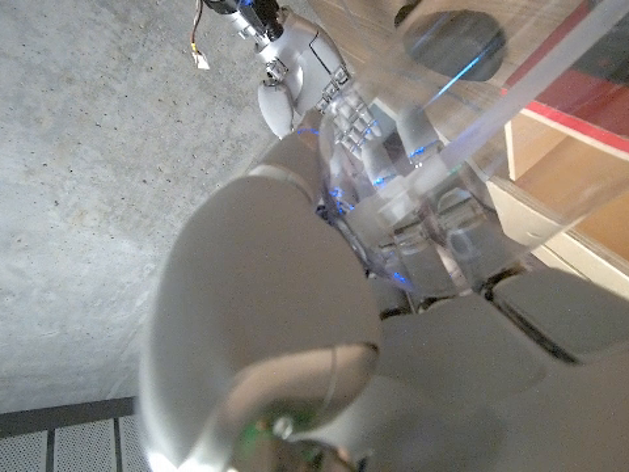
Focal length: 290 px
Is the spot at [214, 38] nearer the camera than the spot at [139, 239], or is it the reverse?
the spot at [214, 38]
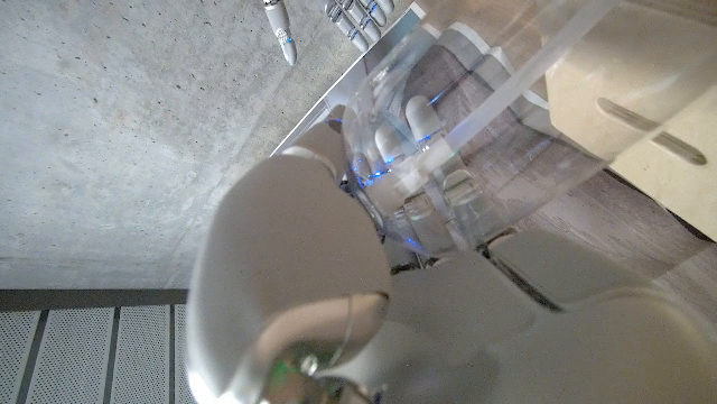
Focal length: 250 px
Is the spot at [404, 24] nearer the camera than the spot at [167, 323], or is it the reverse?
the spot at [404, 24]
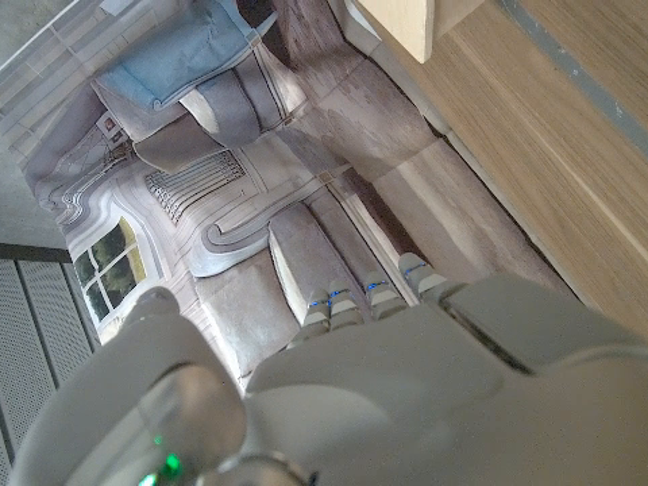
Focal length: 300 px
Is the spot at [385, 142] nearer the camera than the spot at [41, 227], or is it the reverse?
the spot at [385, 142]
